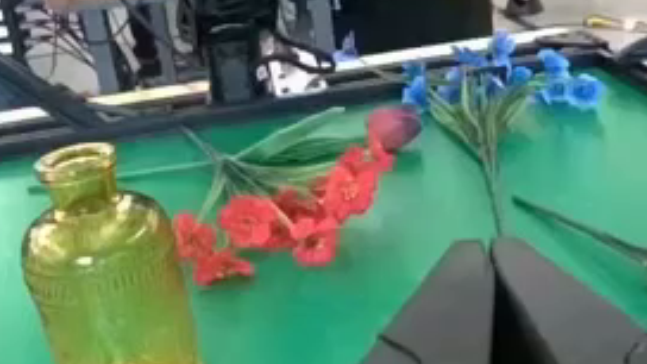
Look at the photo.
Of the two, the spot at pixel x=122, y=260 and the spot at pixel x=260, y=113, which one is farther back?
The spot at pixel x=260, y=113.
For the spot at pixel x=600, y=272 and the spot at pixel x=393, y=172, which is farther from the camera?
The spot at pixel x=393, y=172.
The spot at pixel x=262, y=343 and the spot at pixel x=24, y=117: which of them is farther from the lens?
The spot at pixel x=24, y=117.
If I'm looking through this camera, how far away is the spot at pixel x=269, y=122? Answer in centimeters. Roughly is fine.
74 cm.
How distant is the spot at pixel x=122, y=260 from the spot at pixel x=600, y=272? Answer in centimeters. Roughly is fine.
26 cm.
